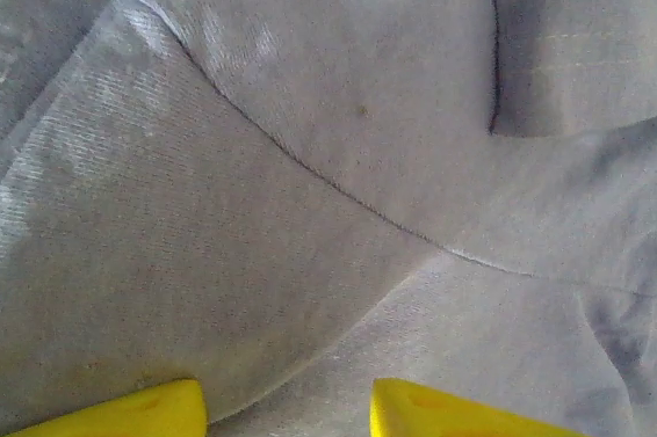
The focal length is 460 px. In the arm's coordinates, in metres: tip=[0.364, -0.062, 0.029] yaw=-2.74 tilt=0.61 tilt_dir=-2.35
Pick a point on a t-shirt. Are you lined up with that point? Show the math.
T-shirt: at (264, 183)
Where the gripper would land if lowered straight down: (258, 381)
Gap right in the picture ≈ 0.002 m
Gap up in the picture ≈ 0.044 m
Picture right, in the arm's axes = (cos(yaw), sin(yaw)) = (cos(-2.74), sin(-2.74)) = (-0.920, -0.391)
Picture up, in the arm's axes = (-sin(yaw), cos(yaw)) = (0.391, -0.920)
Move = gap right × picture right + gap up × picture up = 0.002 × (-0.920, -0.391) + 0.044 × (0.391, -0.920) = (0.015, -0.041) m
Goal = tip + move = (0.364, -0.062) + (0.015, -0.041) = (0.379, -0.103) m
Length of the move = √(0.015² + (-0.041)²) = 0.044 m
Lined up (within 0.02 m)? 0.044 ≥ 0.02, so no
